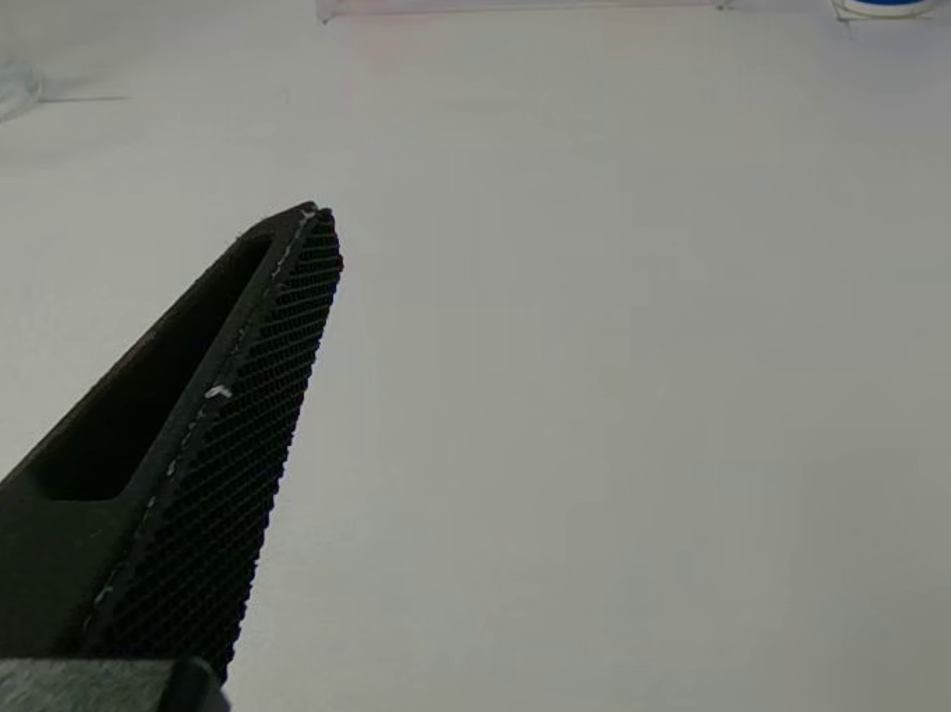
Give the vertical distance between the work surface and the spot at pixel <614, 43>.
It's 0 mm up.
